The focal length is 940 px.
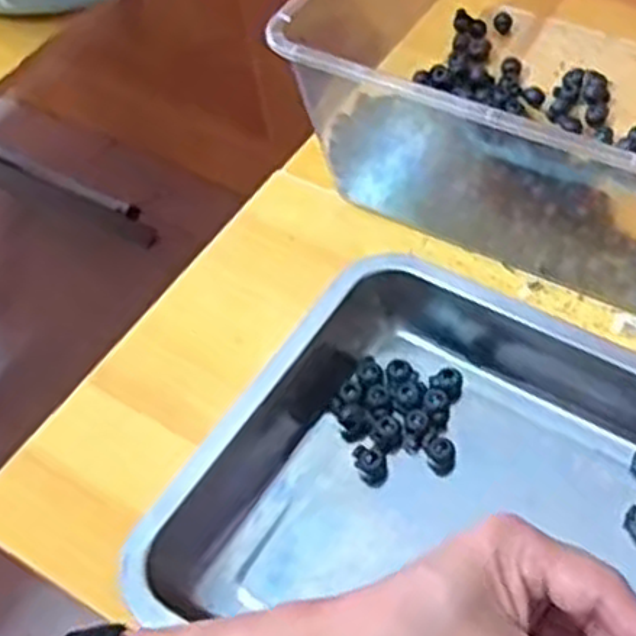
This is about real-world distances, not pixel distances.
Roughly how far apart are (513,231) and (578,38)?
0.767 feet

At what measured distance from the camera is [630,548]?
0.481 m

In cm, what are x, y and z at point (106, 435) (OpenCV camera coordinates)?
(-12.3, 6.7, 57.7)

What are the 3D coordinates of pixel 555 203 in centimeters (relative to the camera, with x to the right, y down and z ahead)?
(15.1, -7.3, 58.1)

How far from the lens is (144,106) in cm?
124.5

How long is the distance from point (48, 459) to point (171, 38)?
2.458 feet

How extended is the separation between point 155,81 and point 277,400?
2.625 ft

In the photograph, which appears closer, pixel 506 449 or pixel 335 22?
pixel 506 449

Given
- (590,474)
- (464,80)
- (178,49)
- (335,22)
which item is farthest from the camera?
(178,49)

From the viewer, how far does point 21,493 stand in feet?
1.822

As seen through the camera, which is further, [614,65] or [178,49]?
[178,49]

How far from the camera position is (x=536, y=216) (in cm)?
56.9

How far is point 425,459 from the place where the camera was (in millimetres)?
522

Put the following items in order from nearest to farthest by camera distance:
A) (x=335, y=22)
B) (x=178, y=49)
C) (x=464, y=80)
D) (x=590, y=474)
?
1. (x=590, y=474)
2. (x=464, y=80)
3. (x=335, y=22)
4. (x=178, y=49)

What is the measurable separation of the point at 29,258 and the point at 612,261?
1007 millimetres

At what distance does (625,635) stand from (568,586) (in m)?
0.026

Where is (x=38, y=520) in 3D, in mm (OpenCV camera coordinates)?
(-155, 112, 558)

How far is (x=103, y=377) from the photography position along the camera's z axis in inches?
22.73

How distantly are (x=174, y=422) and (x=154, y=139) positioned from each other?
30.10 inches

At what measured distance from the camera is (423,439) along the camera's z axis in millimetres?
522

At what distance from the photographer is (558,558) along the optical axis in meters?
0.353

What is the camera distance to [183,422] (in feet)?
1.951

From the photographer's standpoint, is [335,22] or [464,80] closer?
[464,80]
